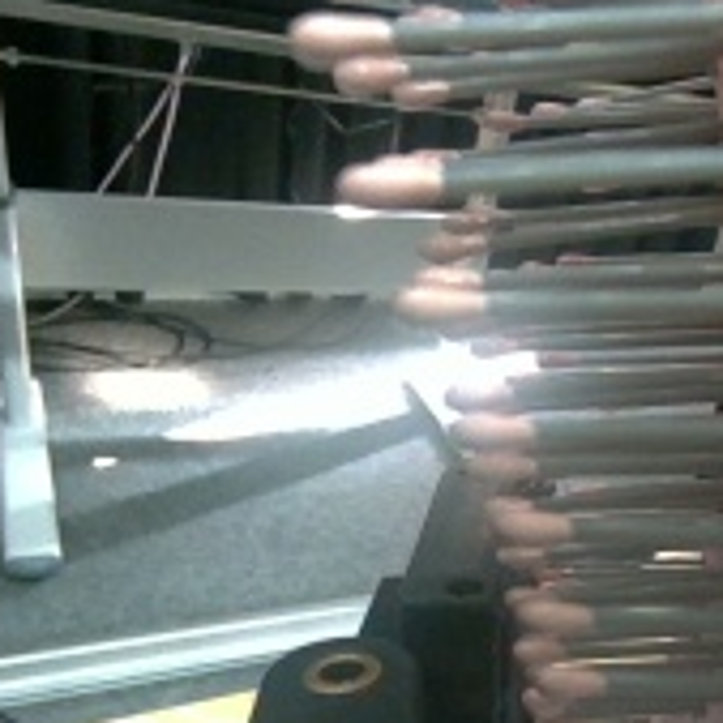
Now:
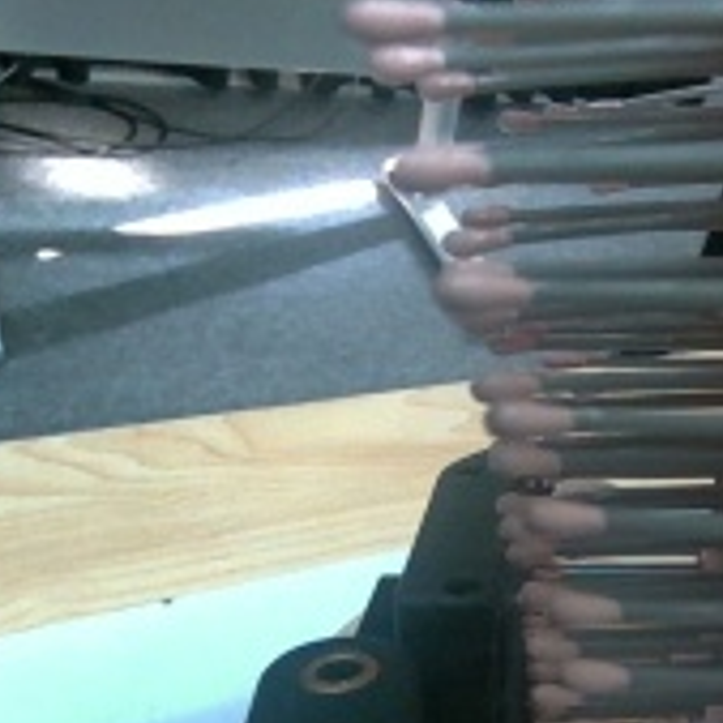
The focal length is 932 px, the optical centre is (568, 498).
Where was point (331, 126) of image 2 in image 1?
[359, 332]
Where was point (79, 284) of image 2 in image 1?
[130, 489]
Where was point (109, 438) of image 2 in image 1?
[229, 704]
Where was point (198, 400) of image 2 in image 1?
[239, 596]
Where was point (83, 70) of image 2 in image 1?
[139, 294]
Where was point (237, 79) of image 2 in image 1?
[274, 296]
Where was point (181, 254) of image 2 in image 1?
[224, 458]
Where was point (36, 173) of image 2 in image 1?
[94, 387]
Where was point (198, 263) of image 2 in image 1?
[239, 465]
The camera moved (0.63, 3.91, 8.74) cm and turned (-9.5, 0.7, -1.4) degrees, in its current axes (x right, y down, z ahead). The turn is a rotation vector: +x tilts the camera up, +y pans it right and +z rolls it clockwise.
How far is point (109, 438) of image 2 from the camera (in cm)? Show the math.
In image 1: (229, 704)
Lens distortion: small
With the camera's turn undone = (229, 704) rotated by (9.5, -0.7, 1.4) degrees = (221, 539)
Shift in x = 221 − 109 = 112 px
Pixels from centre = 221 − 568 = -347 px
Depth = (focal length × move right − pixels from centre × move ahead) ÷ shift = (932 × 0.63 − (-347) × 8.74) ÷ 112 = (587.16 − (-3032.78)) ÷ 112 = 3619.94 ÷ 112 = 32.3 cm
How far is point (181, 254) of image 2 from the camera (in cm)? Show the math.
In image 1: (224, 458)
Lens distortion: small
With the camera's turn undone = (224, 458) rotated by (9.5, -0.7, 1.4) degrees = (206, 291)
Shift in y = 291 − 254 = 37 px
Pixels from centre = 291 − 498 = -207 px
Depth = (focal length × move down − pixels from centre × move ahead) ÷ shift = (932 × 3.91 − (-207) × 8.74) ÷ 37 = (3644.12 − (-1809.18)) ÷ 37 = 5453.3 ÷ 37 = 147.4 cm
